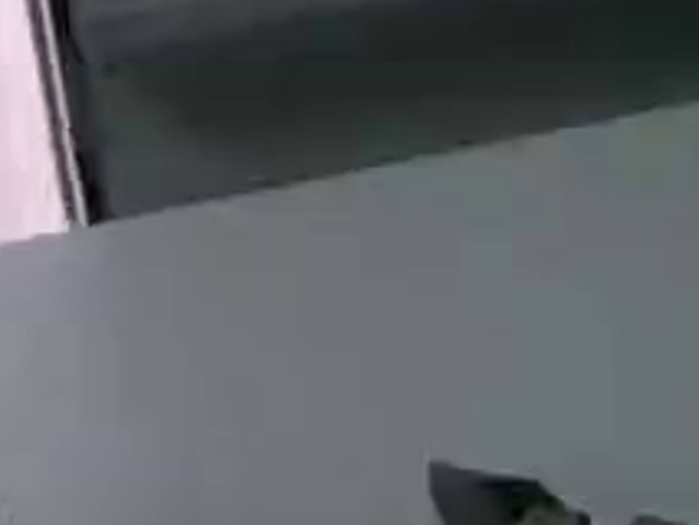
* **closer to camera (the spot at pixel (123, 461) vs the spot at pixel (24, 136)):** The spot at pixel (123, 461).
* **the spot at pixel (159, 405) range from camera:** 330 millimetres.
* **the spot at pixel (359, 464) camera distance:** 304 millimetres.
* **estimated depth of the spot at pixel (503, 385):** 334 millimetres.
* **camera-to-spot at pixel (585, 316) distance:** 364 millimetres.
